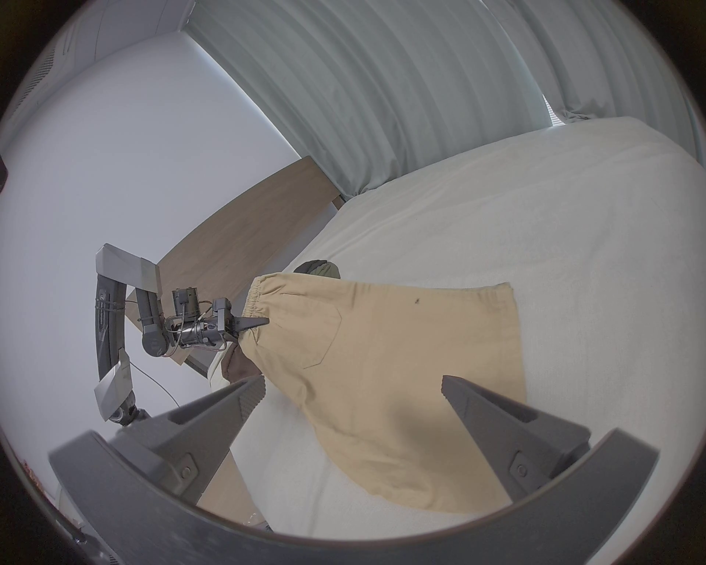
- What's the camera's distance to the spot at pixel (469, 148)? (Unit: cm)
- 81.0 cm
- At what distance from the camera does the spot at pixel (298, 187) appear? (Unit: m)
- 1.186 m
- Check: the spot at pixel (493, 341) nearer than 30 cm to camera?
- yes
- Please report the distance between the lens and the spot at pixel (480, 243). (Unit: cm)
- 31.2 cm
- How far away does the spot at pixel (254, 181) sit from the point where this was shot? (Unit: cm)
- 104.4 cm
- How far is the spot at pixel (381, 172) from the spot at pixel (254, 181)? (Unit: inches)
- 32.6 in
